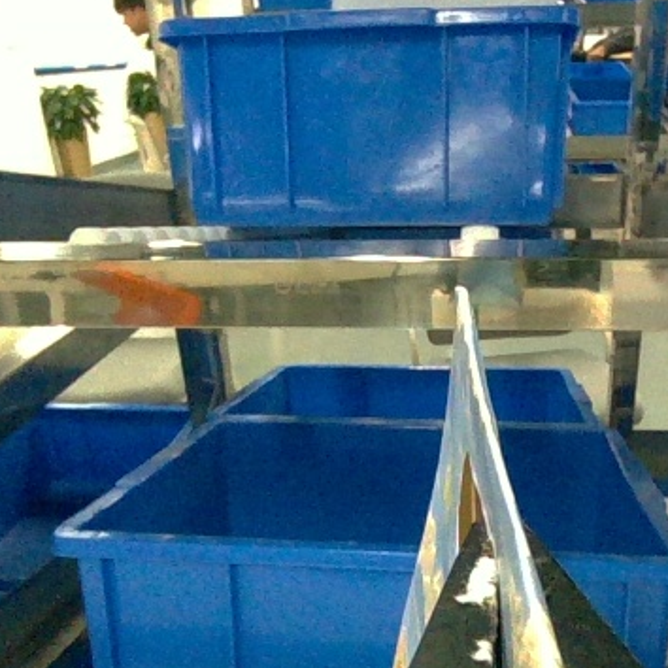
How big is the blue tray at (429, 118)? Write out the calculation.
Real size ≈ 31.8 cm
Edge pixels: (187, 124), (565, 115)
Size in pixels = sqrt((565 - 187)^2 + (124 - 115)^2) = 378 px
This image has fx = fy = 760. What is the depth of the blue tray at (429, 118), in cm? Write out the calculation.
Depth = focal length * real size / size in pixels = 760 * 31.8 / 378 = 63.9 cm
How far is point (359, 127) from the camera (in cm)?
63.4
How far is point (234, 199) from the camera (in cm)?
66.1
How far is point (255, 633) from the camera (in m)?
0.562
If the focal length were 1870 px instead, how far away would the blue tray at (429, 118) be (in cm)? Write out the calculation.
Depth = focal length * real size / size in pixels = 1870 * 31.8 / 378 = 157.3 cm
